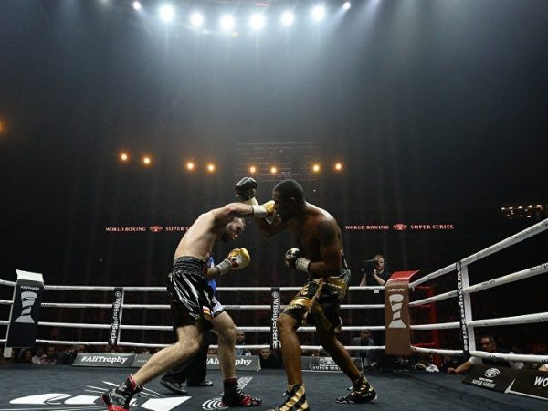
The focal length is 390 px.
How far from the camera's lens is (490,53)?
10.0m

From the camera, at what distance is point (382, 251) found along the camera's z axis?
14.3m

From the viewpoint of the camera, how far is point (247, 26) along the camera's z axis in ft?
36.5

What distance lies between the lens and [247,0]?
10.6 metres

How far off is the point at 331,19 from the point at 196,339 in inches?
424

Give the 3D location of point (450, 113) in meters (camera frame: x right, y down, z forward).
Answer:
(5.51, -2.87, 12.36)

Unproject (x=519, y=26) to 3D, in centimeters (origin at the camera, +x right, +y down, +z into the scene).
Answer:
(553, -403, 899)

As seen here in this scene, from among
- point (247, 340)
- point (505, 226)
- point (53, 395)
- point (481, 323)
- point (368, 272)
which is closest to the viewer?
point (53, 395)

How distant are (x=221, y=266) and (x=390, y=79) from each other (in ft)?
33.0

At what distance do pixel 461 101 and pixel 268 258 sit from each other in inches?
316

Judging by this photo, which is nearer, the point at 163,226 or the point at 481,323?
the point at 481,323

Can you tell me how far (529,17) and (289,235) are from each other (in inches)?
368

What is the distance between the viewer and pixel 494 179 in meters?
14.6

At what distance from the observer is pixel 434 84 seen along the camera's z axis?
11.2 m

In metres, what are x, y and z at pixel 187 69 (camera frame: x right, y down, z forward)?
(-2.63, -4.12, 11.74)

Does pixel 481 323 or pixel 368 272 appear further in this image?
pixel 368 272

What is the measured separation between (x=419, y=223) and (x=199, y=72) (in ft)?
30.6

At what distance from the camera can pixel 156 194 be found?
15112mm

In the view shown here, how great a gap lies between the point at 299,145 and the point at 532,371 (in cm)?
1242

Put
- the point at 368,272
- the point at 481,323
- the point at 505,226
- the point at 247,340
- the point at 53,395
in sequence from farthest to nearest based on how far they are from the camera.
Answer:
1. the point at 505,226
2. the point at 247,340
3. the point at 368,272
4. the point at 481,323
5. the point at 53,395

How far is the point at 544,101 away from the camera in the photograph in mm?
11471

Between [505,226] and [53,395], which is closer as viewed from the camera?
[53,395]

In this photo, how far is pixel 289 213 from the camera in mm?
2313
